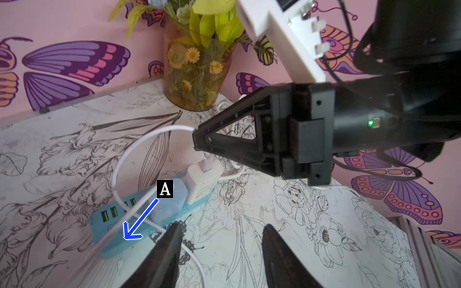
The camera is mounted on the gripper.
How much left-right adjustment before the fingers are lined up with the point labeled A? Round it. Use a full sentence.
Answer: The lateral offset of the point labeled A from the gripper fingertips is 11 centimeters left.
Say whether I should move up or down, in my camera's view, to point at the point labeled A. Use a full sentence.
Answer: Judging by the wrist camera, the tool tip reaches alignment with the point labeled A by moving down.
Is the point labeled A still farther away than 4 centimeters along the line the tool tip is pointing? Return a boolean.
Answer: true
